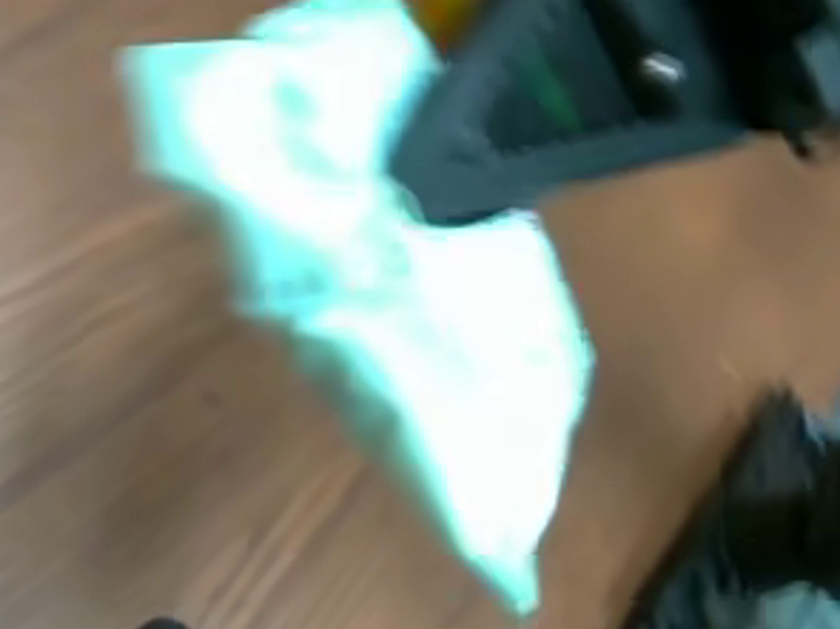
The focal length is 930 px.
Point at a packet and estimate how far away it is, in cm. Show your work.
Location: (391, 354)
Endpoints: (242, 34), (547, 524)
Size in pixels = sqrt((547 - 242)**2 + (524 - 34)**2) = 577 px
Real size ~ 10.9 cm
Depth = focal length * real size / size in pixels = 930 * 10.9 / 577 = 17.6 cm
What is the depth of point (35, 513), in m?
0.400
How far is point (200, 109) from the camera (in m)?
0.154
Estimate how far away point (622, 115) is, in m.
0.200
